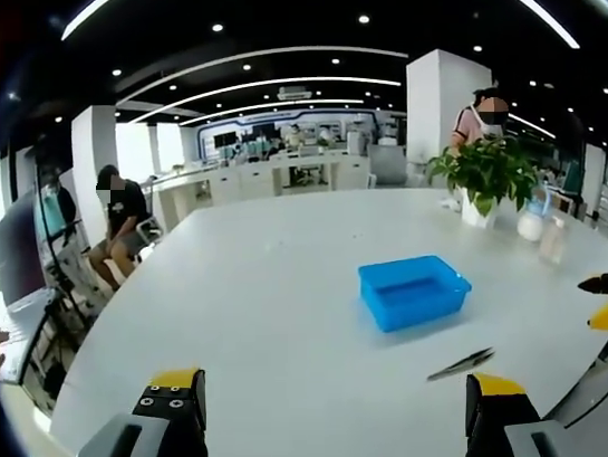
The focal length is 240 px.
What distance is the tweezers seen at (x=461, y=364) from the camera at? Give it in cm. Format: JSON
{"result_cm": 22.7}
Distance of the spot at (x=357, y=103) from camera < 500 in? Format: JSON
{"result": true}
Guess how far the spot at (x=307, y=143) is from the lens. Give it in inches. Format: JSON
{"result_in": 206.9}
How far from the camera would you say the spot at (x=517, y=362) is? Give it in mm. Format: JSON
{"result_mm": 193}
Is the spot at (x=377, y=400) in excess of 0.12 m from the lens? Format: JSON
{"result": true}
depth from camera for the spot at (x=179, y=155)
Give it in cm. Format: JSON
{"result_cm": 509.1}
